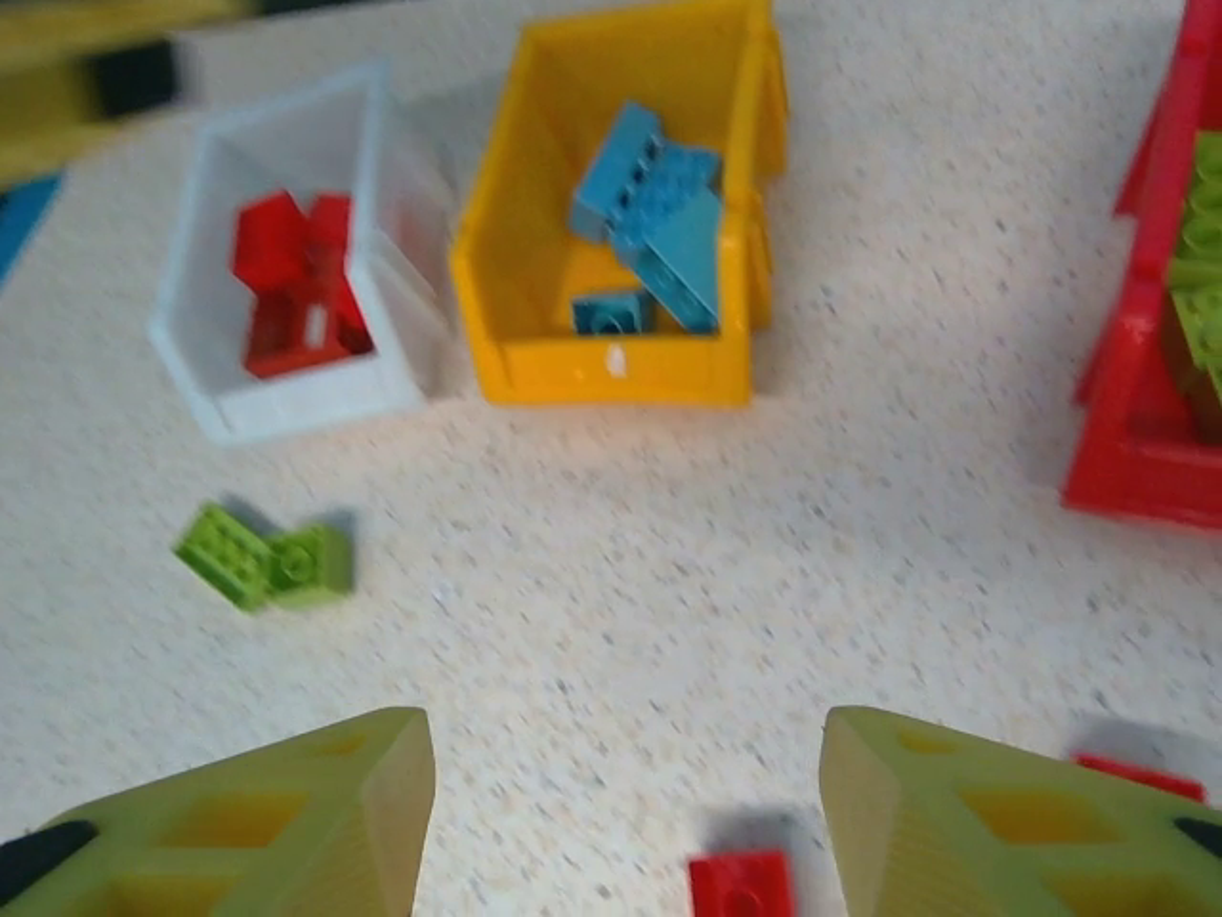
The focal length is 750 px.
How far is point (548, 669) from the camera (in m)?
0.306
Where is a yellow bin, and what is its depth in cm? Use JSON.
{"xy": [697, 62], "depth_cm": 34.7}
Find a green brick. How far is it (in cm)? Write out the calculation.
Position in the image: (231, 558)
Opposite edges: (210, 583), (253, 531)
Span in pixels = sqrt((253 - 210)^2 + (583 - 531)^2) = 67 px
Physical span: about 3.2 cm
Distance from the camera = focal length * physical span / span in pixels = 750 * 3.2 / 67 = 35.8 cm
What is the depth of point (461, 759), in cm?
30.2
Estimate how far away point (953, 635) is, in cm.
26.5
